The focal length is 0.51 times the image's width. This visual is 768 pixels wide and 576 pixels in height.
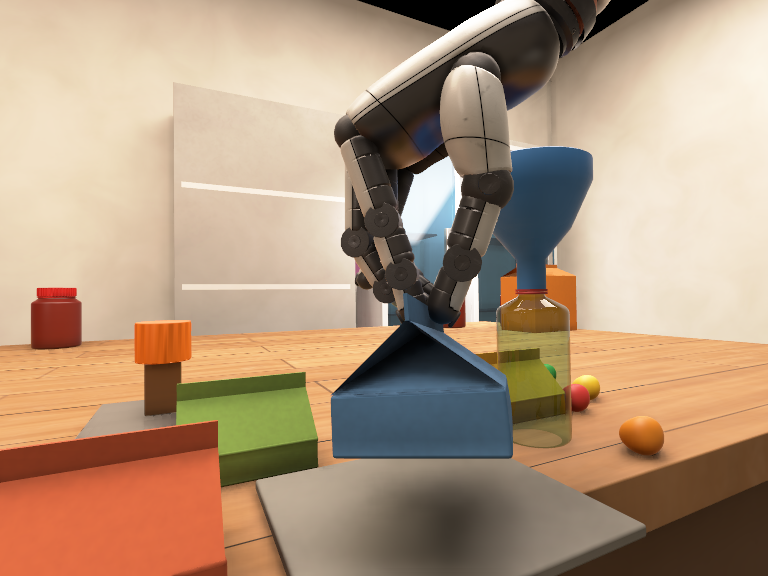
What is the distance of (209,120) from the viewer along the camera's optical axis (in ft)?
6.407

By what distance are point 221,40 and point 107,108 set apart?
0.735 metres

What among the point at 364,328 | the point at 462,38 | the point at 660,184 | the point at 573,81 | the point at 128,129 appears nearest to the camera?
the point at 462,38

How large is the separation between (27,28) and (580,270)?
12.010 ft

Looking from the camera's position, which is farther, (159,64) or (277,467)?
(159,64)

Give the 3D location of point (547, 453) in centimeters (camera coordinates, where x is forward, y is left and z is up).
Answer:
(36.9, -14.9, -15.1)

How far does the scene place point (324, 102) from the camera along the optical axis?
8.448ft

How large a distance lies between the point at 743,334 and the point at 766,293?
25.1 centimetres

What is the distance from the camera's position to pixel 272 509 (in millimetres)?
263

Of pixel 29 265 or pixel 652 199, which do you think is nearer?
pixel 29 265

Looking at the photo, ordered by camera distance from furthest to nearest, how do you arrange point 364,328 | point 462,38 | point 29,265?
point 29,265, point 364,328, point 462,38

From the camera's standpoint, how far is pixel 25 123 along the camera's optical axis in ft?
6.313

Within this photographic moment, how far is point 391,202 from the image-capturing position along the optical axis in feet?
0.846

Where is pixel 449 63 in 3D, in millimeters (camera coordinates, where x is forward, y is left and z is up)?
(242, -39, 134)

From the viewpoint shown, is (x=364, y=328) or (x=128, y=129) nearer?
(x=364, y=328)

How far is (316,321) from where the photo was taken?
2.163m

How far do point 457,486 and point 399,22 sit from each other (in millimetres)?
3225

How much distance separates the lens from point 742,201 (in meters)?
2.268

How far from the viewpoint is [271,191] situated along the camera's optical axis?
6.805 ft

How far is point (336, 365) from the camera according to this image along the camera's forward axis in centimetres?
84.8

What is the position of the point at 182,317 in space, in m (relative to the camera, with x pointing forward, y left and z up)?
(1.884, 0.936, -0.137)

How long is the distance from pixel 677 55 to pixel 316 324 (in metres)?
2.801

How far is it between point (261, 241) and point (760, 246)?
266.3 centimetres
